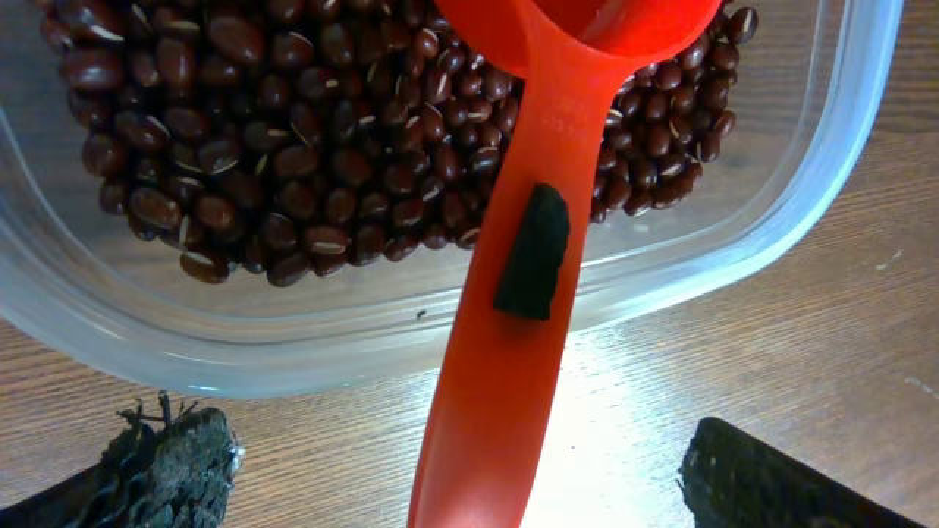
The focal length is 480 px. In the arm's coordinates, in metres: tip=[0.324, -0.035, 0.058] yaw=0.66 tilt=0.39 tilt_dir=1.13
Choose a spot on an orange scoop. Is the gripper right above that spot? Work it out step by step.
Orange scoop: at (487, 380)
Going straight down, the gripper lands at: (394, 321)
Gap right in the image ≈ -0.005 m, after correcting for the viewing angle (in raw pixels, the point is right of the landing spot)
Gap up in the image ≈ 0.025 m, after correcting for the viewing angle (in raw pixels, the point is below the landing spot)
Image right, in the arm's axes = (cos(yaw), sin(yaw)) = (cos(0.66), sin(0.66)) = (0.790, 0.613)
Image up, in the arm's axes = (-sin(yaw), cos(yaw)) = (-0.613, 0.790)
Move = gap right × image right + gap up × image up = -0.005 × (0.790, 0.613) + 0.025 × (-0.613, 0.790) = (-0.019, 0.017) m
Goal = tip + move = (0.324, -0.035) + (-0.019, 0.017) = (0.305, -0.018) m
Distance to move = √((-0.019)² + 0.017²) = 0.025 m
Lined up (within 0.02 m)? 0.025 ≥ 0.02, so no
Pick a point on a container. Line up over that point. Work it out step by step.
Container: at (258, 352)
Going straight down, the gripper lands at: (394, 321)
Gap right in the image ≈ -0.035 m
Gap up in the image ≈ 0.027 m, after correcting for the viewing angle (in raw pixels, the point is below the landing spot)
Image right, in the arm's axes = (cos(yaw), sin(yaw)) = (cos(0.66), sin(0.66)) = (0.790, 0.613)
Image up, in the arm's axes = (-sin(yaw), cos(yaw)) = (-0.613, 0.790)
Move = gap right × image right + gap up × image up = -0.035 × (0.790, 0.613) + 0.027 × (-0.613, 0.790) = (-0.044, 0.000) m
Goal = tip + move = (0.324, -0.035) + (-0.044, 0.000) = (0.280, -0.035) m
Distance to move = √((-0.044)² + 0.000²) = 0.044 m
Lined up before the move (within 0.02 m)? 0.044 ≥ 0.02, so no
